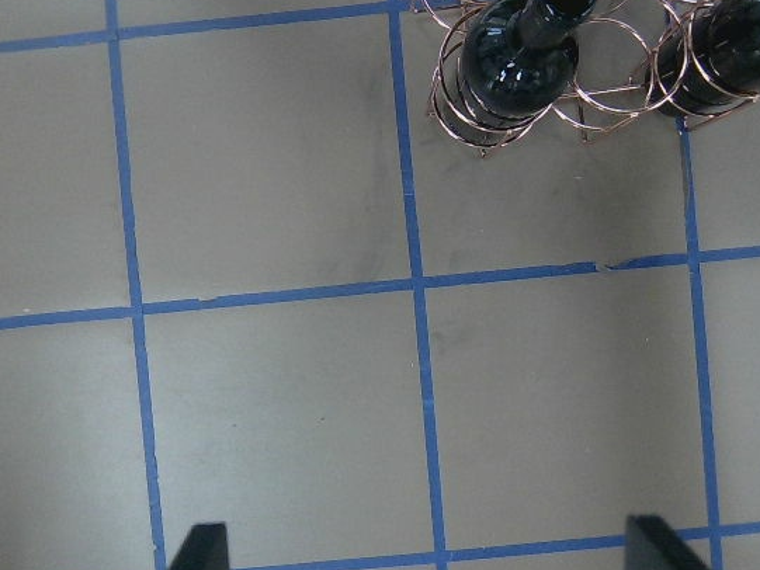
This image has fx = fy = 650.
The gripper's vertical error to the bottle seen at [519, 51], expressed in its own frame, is 17.6 centimetres up.
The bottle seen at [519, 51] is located 29.5 centimetres from the end effector's fingertips.
